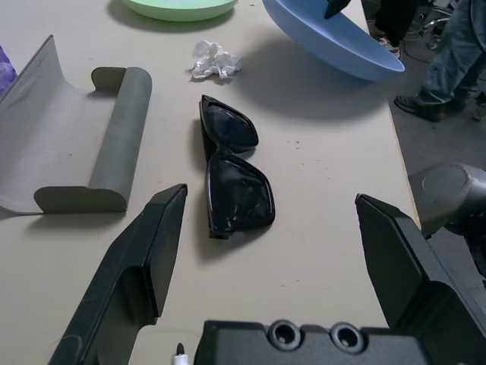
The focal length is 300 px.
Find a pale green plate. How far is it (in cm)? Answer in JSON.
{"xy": [175, 11], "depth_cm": 39.1}
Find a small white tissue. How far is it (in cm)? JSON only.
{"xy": [216, 61], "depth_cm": 34.6}
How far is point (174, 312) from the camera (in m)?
0.171
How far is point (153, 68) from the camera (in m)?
0.341
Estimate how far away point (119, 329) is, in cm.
7.3
